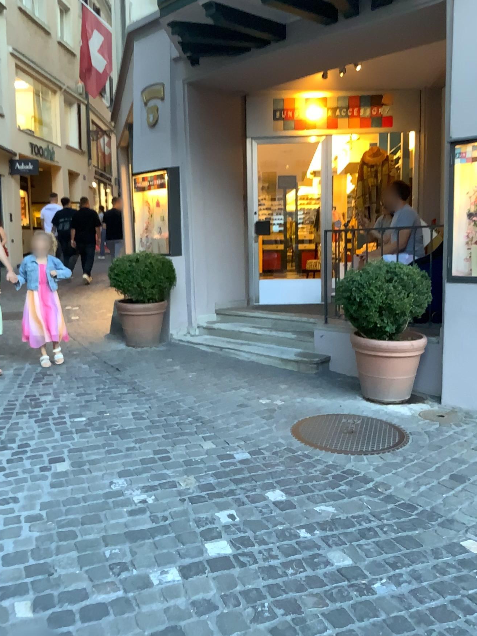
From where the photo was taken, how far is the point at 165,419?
12.7 feet

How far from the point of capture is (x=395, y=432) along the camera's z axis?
3.67m

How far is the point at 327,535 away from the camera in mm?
2449

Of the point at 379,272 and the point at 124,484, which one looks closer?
the point at 124,484

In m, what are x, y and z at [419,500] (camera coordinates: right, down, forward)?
(0.86, 0.87, 2.78)

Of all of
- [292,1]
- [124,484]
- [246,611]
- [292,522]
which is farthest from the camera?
[292,1]

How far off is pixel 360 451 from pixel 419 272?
152 cm

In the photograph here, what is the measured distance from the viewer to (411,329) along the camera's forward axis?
461cm

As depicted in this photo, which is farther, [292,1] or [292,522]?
[292,1]

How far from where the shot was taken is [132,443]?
3.44 meters

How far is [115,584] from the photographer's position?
2098 millimetres

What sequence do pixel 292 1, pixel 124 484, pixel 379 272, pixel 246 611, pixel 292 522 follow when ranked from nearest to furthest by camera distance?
pixel 246 611, pixel 292 522, pixel 124 484, pixel 379 272, pixel 292 1

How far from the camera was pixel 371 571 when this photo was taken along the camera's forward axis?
221 cm

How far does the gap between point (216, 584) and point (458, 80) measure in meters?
3.58

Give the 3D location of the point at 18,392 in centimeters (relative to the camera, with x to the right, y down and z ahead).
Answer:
(-168, 56, 442)

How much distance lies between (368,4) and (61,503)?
4109 mm

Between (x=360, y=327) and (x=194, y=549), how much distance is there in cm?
242

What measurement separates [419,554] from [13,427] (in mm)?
2550

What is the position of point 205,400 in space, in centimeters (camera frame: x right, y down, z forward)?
(-24, 61, 431)

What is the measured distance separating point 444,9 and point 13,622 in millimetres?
4459

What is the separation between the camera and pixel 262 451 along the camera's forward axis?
3349 mm

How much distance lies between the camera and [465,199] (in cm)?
413
